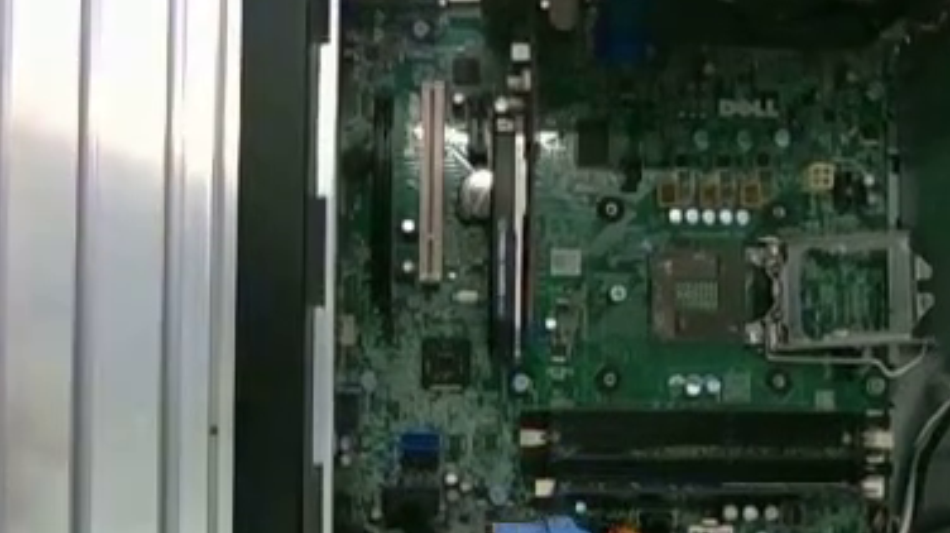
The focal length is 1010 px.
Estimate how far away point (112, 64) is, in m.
0.458
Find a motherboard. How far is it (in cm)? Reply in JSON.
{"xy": [625, 291], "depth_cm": 43.8}
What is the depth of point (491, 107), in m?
0.438
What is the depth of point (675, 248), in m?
0.442
